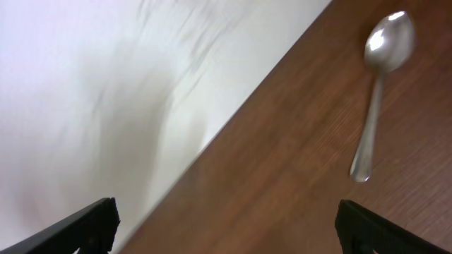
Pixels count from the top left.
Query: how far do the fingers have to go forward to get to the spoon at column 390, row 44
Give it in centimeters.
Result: 21.4 centimeters
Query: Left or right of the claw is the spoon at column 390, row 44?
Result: Right
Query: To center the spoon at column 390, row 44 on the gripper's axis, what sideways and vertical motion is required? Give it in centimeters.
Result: Right by 19.5 centimeters, up by 4.7 centimeters
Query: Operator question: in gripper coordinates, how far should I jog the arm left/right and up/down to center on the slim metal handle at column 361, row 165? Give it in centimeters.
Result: Right by 16.0 centimeters, down by 8.0 centimeters
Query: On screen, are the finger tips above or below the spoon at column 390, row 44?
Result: Below
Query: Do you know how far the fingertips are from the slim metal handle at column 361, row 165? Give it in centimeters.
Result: 23.4 centimeters
